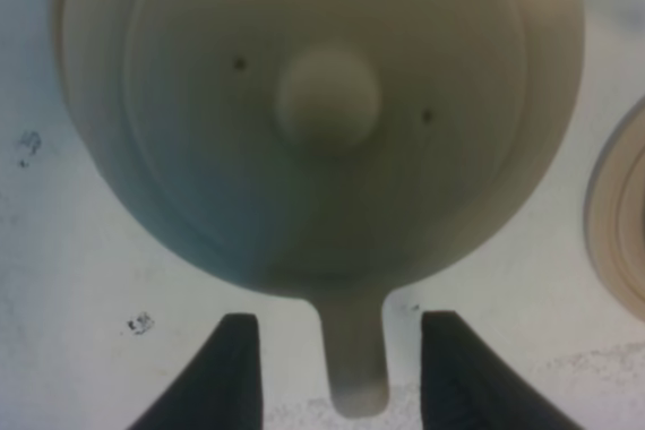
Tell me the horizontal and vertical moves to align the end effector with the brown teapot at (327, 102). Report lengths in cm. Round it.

Left 0cm, up 5cm.

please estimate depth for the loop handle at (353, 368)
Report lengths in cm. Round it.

Approx. 12cm.

